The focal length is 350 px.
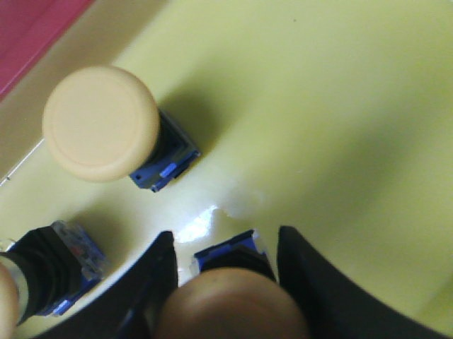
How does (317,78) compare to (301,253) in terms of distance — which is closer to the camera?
(301,253)

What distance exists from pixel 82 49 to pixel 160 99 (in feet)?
0.160

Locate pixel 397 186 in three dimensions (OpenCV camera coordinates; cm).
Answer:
(8.7, 1.3, 18.1)

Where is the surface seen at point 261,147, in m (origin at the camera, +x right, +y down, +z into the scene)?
(0.018, -0.008, 0.191)

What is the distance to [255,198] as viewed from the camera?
0.619ft

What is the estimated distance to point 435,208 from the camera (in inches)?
7.00

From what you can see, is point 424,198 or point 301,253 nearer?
point 301,253

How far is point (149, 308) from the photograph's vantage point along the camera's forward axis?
0.077 metres

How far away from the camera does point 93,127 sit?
118 mm

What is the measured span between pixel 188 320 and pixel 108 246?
0.426ft

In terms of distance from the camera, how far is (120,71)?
0.121 metres

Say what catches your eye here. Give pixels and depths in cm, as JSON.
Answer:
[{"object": "yellow button", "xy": [230, 301], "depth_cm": 7.9}]

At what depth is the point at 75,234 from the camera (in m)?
0.182

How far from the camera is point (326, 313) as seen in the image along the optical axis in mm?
68

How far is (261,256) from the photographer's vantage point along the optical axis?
103 millimetres

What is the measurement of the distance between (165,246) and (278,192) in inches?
3.88

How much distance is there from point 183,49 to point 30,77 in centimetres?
8.2

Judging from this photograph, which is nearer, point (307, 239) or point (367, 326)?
point (367, 326)
